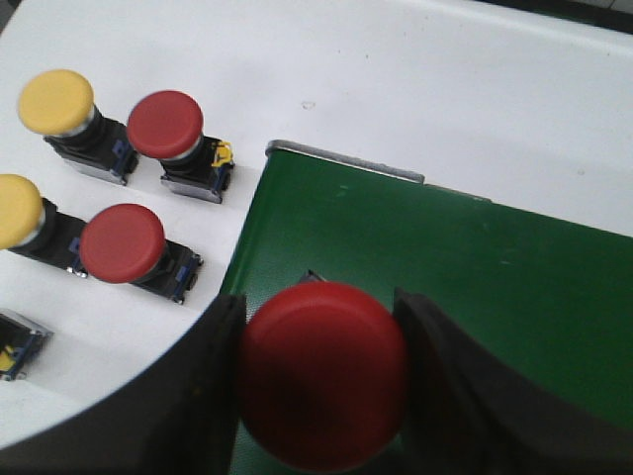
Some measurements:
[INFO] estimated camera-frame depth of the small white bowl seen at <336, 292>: Not found
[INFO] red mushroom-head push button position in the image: <322, 389>
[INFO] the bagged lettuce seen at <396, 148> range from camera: Not in frame
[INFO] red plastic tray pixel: Not in view
